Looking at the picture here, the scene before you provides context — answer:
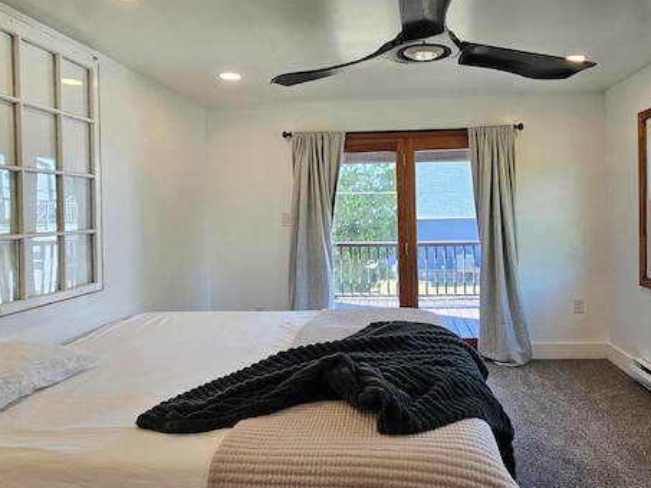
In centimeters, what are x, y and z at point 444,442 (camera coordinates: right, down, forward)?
(33, 53, 113)

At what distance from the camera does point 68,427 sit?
1.43 m

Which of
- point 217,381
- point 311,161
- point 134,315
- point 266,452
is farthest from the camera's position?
point 311,161

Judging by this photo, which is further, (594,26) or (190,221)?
(190,221)

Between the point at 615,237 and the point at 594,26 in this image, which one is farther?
the point at 615,237

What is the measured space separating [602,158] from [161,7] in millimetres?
3479

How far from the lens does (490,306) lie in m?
3.50

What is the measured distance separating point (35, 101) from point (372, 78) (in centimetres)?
201

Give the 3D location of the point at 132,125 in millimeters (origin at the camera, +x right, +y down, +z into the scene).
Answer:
(-1292, -819, 3022)

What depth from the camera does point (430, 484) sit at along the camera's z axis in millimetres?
1042

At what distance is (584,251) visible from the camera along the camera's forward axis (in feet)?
11.4

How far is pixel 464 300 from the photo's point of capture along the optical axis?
13.0 ft

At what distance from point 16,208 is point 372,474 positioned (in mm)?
2029

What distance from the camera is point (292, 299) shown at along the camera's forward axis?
381 cm

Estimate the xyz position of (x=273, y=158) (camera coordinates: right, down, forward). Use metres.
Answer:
(-0.46, -0.80, 3.95)

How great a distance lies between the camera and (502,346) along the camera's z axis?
11.3ft

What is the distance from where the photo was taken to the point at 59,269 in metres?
2.44

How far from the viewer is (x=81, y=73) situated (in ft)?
8.42

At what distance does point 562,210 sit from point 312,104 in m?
2.42

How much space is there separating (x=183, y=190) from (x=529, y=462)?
3.13 m

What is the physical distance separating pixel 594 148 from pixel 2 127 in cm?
403

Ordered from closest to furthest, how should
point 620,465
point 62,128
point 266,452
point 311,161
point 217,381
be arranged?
point 266,452, point 217,381, point 620,465, point 62,128, point 311,161

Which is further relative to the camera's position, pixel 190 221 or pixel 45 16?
pixel 190 221
